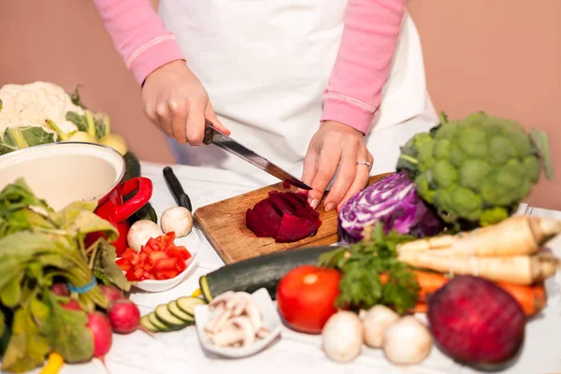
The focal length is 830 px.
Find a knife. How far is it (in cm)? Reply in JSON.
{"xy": [248, 155], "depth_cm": 129.0}
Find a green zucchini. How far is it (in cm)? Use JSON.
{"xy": [258, 272], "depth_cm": 107.4}
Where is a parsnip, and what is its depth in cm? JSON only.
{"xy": [487, 266], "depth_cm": 97.5}
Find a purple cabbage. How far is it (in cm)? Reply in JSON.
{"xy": [387, 209], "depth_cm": 109.9}
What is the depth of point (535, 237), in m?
0.969
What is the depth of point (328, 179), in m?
1.308
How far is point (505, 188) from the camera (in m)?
0.976
